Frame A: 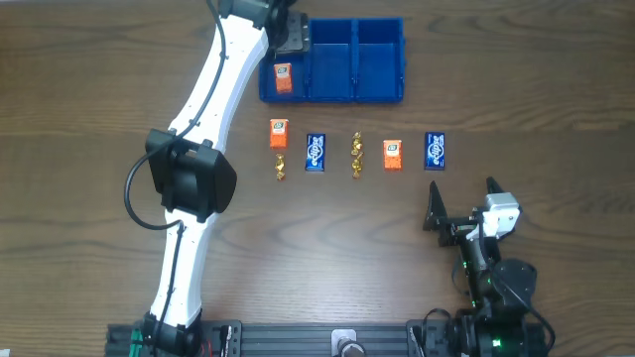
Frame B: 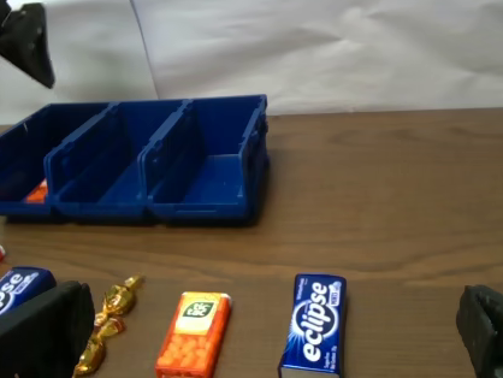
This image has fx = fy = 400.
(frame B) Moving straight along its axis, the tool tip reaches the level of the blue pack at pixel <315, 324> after 107 millimeters.
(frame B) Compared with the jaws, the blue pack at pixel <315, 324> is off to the right.
